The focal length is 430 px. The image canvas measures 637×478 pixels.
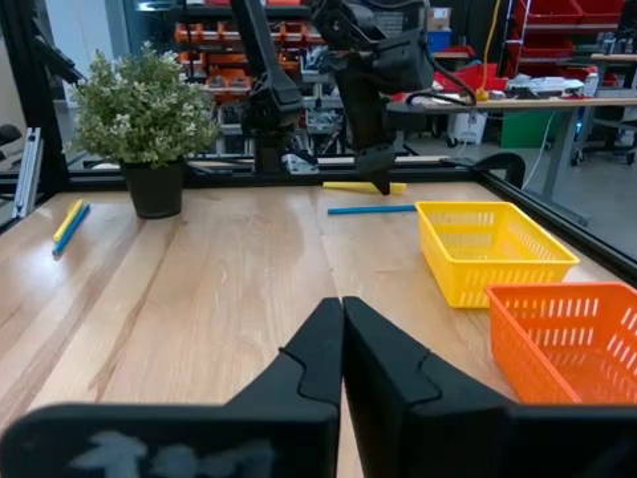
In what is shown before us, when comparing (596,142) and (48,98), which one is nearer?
(48,98)

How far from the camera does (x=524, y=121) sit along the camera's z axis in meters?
4.60

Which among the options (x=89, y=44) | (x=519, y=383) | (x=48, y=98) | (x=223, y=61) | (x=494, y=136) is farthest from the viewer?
(x=494, y=136)

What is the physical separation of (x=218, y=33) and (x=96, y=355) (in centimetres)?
237.7

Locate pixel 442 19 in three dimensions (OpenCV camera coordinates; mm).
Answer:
(1329, -2366, 4641)

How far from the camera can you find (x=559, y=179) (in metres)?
3.20

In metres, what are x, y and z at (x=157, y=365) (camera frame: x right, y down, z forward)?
(-0.126, 0.099, 0.326)

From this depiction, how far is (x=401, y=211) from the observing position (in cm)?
64.0

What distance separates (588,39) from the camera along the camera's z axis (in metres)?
4.80

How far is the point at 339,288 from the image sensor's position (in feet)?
1.43

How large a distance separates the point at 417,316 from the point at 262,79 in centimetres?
46.7

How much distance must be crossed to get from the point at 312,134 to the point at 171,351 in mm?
2274

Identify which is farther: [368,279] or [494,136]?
[494,136]

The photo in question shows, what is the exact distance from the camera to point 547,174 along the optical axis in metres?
3.20

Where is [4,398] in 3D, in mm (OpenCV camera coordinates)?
(-224, 114, 290)

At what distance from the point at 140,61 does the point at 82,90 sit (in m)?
0.08

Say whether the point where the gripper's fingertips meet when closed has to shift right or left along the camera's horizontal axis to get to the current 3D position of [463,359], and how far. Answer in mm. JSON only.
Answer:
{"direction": "right", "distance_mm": 110}

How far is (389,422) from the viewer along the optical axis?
0.07m

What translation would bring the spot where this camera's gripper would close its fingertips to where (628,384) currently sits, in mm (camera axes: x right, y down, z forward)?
(218, 86, 206)

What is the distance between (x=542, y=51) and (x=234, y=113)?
407.8 centimetres

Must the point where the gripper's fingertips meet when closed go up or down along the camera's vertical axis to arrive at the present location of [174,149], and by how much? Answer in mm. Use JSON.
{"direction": "up", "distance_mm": 129}

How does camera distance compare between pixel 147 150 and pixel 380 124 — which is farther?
pixel 380 124

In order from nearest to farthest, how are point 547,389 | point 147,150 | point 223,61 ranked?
point 547,389 → point 147,150 → point 223,61

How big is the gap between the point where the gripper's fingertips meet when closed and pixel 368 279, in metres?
0.35

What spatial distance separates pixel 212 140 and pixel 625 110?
4653mm

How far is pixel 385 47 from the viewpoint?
56.8 centimetres

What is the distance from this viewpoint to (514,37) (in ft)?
16.12
